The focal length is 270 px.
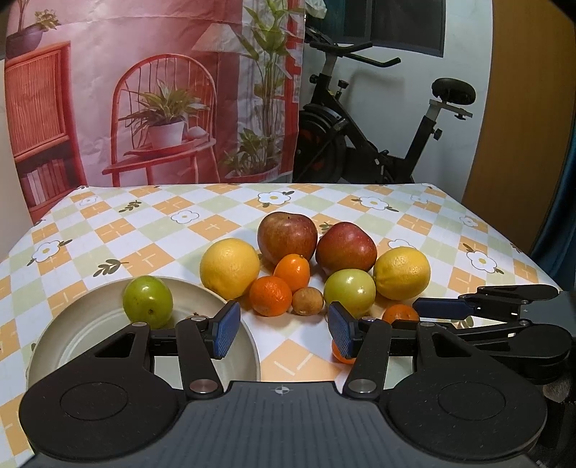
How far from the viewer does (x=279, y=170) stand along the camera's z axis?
1348 mm

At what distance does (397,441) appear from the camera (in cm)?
3.9

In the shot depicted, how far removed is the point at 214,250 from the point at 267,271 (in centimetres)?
7.7

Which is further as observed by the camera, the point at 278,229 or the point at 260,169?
the point at 260,169

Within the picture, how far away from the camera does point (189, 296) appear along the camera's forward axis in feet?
0.76

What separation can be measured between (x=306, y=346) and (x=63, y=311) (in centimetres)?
22.5

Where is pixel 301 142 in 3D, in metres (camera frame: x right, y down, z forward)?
(0.103, -0.554, 1.406)

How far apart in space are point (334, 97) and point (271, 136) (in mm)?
391

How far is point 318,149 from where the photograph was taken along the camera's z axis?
1.36 m

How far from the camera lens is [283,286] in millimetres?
235

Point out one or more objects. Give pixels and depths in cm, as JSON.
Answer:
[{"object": "plate", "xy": [72, 335], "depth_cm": 18.0}]

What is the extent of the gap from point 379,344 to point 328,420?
0.04m

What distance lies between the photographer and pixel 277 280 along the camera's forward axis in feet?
0.78

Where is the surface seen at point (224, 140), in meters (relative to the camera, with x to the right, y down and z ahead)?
(-0.238, -0.414, 1.016)

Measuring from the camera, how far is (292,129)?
128.1 centimetres

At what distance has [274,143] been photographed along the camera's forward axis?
123.3 centimetres

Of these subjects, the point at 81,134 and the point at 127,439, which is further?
the point at 81,134

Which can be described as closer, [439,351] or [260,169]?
[439,351]
